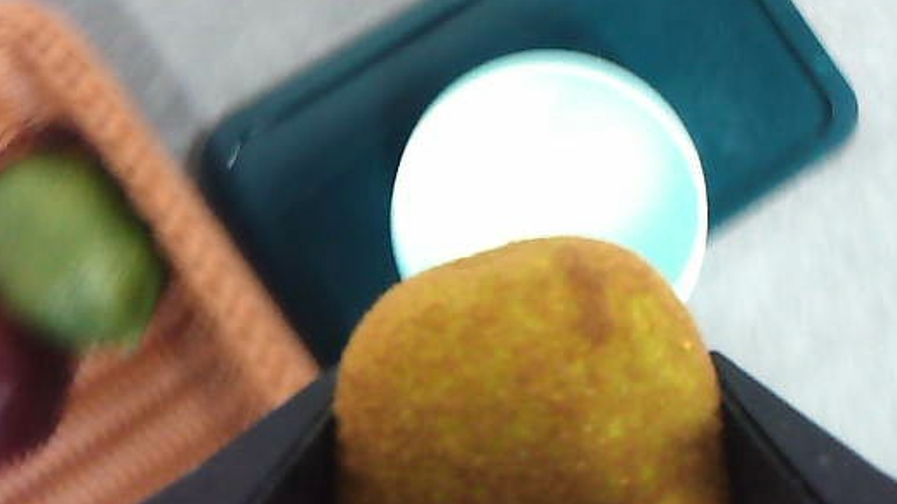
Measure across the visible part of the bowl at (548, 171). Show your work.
True size ~ 11.8 cm
Edges: (402, 156), (704, 184)
Size in the image = sqrt((704 - 402)**2 + (184 - 156)**2) = 303 px
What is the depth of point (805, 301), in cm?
36.3
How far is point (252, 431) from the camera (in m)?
0.098
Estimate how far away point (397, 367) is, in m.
0.097
